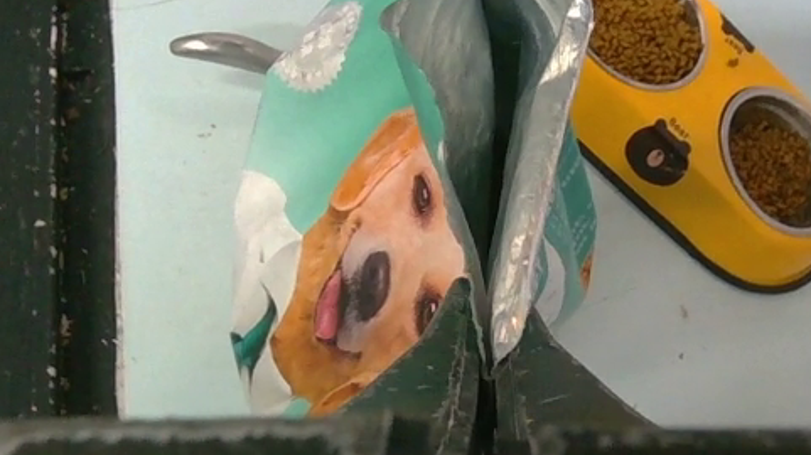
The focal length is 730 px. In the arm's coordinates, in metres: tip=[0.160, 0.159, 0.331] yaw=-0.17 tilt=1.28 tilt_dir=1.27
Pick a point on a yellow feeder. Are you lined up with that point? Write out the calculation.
Yellow feeder: pixel (651, 130)
Where the gripper would land if it went straight down: (264, 417)
Error right in the image ≈ 0.258 m
Error up in the image ≈ 0.221 m
Image right, in the arm's axes = (cos(yaw), sin(yaw)) = (cos(-0.17), sin(-0.17)) = (0.986, -0.169)
Image up, in the arm's axes = (-sin(yaw), cos(yaw)) = (0.169, 0.986)
Move = error right × image right + error up × image up = 0.258 × (0.986, -0.169) + 0.221 × (0.169, 0.986) = (0.292, 0.174) m
Goal = tip + move = (0.160, 0.159) + (0.292, 0.174) = (0.452, 0.333) m
Length of the move = √(0.292² + 0.174²) = 0.340 m
Lined up (within 0.02 m)? 0.340 ≥ 0.02, so no
